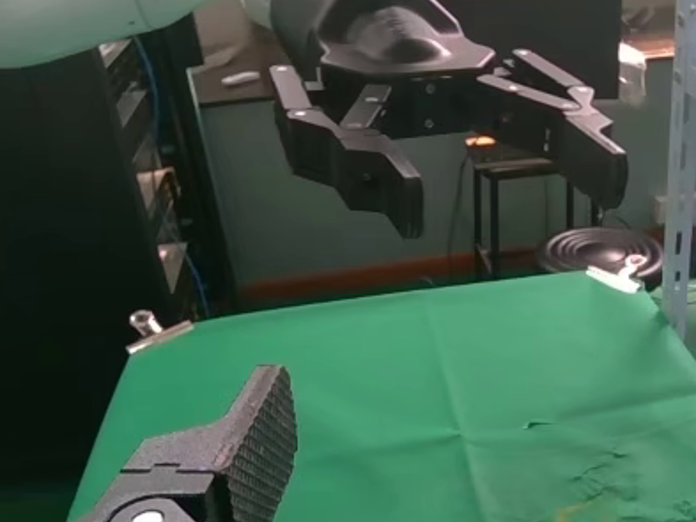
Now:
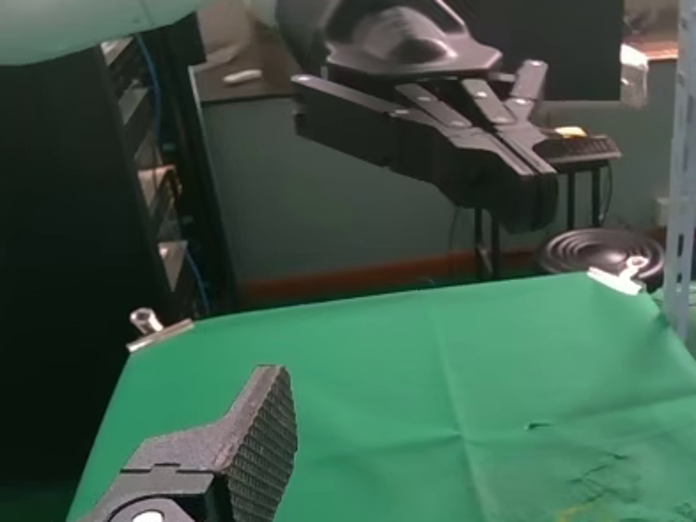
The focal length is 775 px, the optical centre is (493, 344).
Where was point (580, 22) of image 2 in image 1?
[576, 20]
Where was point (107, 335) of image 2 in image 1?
[107, 338]
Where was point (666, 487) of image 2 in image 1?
[666, 485]
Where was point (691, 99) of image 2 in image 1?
[688, 97]
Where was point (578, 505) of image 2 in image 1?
[577, 503]
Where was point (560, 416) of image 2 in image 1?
[559, 415]
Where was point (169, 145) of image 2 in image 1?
[167, 148]
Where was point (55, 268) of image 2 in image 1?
[55, 270]
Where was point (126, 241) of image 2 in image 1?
[125, 244]
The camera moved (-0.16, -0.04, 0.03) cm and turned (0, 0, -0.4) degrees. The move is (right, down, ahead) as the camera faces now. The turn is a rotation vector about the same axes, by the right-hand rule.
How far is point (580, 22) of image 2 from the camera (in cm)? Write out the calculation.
Match in image 1: (576, 20)
Lens distortion: small
Corrected for the turn = (576, 20) rotated by (0, 0, 0.4) degrees = (578, 21)
Shift in x = 578 - 580 = -2 px, too small to triangulate
Depth by eye: about 200.3 cm
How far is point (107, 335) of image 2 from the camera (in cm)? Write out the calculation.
Match in image 1: (107, 338)
Lens distortion: small
Corrected for the turn = (107, 338) rotated by (0, 0, 0.4) degrees = (107, 335)
Shift in x = 107 - 107 = 0 px, too small to triangulate
Depth by eye: about 173.1 cm
